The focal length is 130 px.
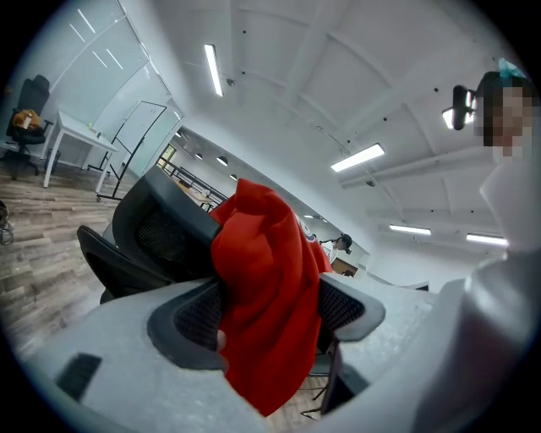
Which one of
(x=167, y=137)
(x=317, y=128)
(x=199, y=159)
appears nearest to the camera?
(x=317, y=128)

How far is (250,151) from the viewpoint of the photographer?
3536 mm

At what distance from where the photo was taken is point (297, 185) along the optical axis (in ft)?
12.543

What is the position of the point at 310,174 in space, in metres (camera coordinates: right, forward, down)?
(1.273, 3.864, -1.229)

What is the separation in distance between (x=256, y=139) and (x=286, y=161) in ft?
3.710

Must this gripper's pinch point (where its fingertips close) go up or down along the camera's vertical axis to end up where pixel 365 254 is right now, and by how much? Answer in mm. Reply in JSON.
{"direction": "down", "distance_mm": 1746}

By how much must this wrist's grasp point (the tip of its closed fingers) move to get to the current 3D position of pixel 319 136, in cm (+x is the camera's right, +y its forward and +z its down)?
(130.8, 292.7, -213.6)

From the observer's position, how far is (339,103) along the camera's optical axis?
76.47 inches

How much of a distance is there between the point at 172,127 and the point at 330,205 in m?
5.607

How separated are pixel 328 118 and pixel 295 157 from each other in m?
1.541

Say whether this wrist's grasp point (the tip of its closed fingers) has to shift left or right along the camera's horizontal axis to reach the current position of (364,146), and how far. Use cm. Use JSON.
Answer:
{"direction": "right", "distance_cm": 220.9}

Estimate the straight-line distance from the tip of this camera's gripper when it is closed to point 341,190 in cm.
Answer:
472.1

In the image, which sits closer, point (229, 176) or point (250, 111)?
point (250, 111)

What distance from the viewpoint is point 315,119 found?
2653 mm

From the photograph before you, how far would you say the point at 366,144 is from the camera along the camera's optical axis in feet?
7.593

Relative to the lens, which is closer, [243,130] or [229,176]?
[243,130]

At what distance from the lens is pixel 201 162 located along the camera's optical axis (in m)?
6.106

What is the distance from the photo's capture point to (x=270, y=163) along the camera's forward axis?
3.648 m

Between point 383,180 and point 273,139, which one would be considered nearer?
point 383,180

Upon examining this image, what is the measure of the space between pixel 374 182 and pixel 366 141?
954 millimetres

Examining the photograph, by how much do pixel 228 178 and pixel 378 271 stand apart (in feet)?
26.119

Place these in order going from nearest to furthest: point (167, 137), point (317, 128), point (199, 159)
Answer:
1. point (317, 128)
2. point (167, 137)
3. point (199, 159)

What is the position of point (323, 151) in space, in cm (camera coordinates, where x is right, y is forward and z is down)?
(158.0, 345.1, -184.4)

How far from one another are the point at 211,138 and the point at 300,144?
108.85 inches

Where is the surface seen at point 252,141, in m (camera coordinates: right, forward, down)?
(-0.549, 3.523, -2.156)

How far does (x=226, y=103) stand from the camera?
3296 mm

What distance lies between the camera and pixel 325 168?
154.57 inches
